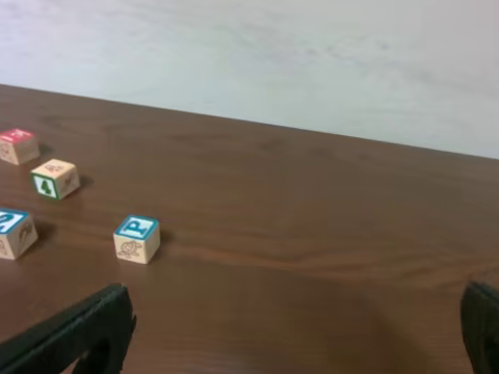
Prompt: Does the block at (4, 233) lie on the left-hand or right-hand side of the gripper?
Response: Left

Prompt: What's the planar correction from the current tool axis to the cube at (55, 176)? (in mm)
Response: Left by 249 mm and down by 65 mm

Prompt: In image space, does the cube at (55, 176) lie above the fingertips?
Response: Yes

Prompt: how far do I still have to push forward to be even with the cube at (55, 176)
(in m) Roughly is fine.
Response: 0.25 m

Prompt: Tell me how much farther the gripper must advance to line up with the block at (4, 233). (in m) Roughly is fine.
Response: 0.16 m

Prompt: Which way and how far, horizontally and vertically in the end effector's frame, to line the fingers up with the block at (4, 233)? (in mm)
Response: Left by 240 mm and down by 81 mm

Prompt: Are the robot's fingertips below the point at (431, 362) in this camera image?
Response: No

